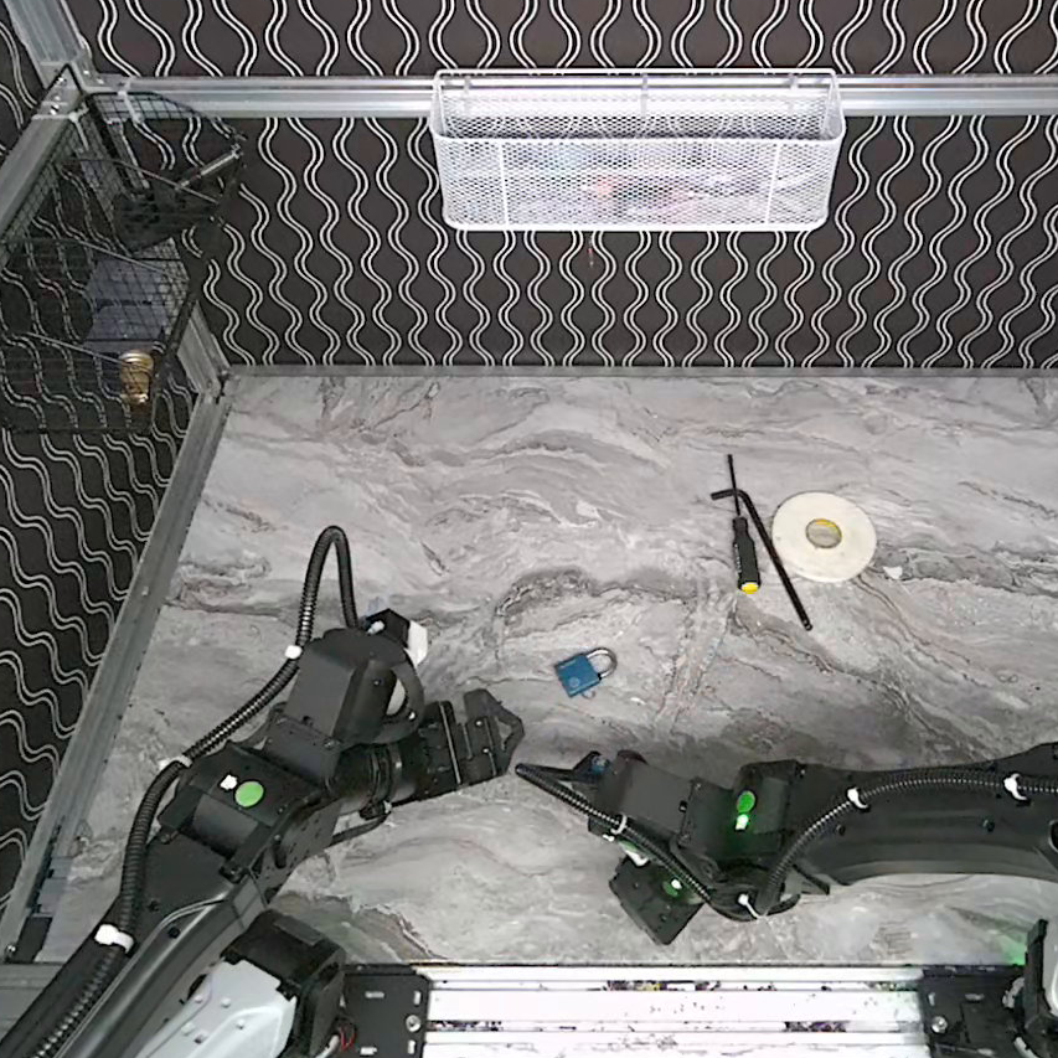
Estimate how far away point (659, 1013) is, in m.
0.77
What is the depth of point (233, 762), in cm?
55.9
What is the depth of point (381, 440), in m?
1.15
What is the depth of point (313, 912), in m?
0.81
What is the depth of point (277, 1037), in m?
0.63
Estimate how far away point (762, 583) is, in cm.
101.5
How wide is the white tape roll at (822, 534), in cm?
11.9
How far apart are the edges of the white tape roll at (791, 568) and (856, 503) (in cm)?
12.2
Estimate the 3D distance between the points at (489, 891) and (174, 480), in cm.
67.0
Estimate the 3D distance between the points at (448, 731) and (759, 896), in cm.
24.8
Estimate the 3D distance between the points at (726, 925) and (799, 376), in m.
0.70
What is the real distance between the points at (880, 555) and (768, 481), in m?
0.15
